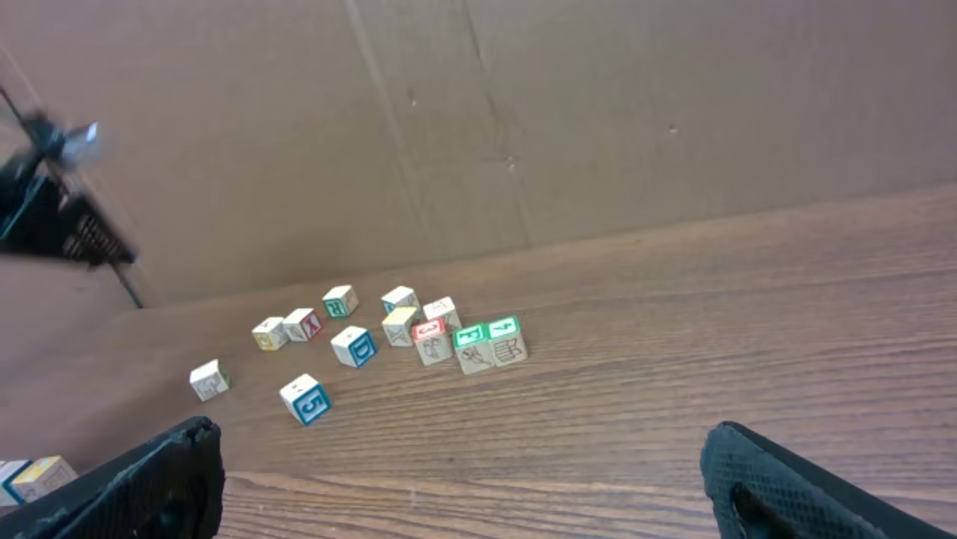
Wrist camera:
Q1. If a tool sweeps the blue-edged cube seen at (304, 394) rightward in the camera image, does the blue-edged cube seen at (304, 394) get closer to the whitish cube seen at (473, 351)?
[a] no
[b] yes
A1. b

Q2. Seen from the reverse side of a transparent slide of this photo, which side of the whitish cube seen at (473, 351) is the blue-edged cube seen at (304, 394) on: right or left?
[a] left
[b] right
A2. b

